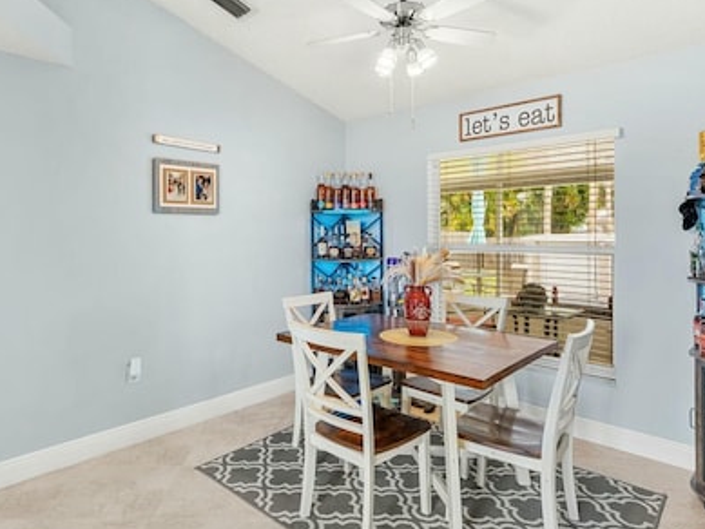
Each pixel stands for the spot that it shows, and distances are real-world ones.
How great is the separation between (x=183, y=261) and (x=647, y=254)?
9.65 feet

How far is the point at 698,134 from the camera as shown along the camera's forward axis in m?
2.87

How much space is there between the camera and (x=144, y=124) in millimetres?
3130

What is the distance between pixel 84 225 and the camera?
9.42 feet

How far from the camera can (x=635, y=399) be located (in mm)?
3269

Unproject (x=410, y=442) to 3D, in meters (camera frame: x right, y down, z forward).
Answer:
(0.25, 0.80, 2.37)

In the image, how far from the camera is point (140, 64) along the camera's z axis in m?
3.08

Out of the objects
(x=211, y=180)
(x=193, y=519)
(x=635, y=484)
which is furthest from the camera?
(x=211, y=180)

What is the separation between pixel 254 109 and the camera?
3842mm

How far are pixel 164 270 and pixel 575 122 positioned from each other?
2.90m

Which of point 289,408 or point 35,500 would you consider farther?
point 289,408

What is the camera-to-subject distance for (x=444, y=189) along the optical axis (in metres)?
4.14

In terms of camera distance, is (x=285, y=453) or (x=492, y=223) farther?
(x=492, y=223)

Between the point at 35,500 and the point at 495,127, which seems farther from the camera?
the point at 495,127

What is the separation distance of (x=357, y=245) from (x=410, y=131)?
109 centimetres

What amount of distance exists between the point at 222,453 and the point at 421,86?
9.60 feet

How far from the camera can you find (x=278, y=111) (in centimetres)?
402

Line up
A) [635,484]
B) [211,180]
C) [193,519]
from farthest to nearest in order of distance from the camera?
1. [211,180]
2. [635,484]
3. [193,519]

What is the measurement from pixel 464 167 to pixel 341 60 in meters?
1.27

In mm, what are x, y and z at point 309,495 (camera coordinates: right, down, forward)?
(-221, 1096, 2477)

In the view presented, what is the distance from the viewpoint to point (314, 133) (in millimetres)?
4373

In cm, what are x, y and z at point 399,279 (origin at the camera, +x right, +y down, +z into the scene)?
(35, 11, 400)

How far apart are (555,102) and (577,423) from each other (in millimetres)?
2116
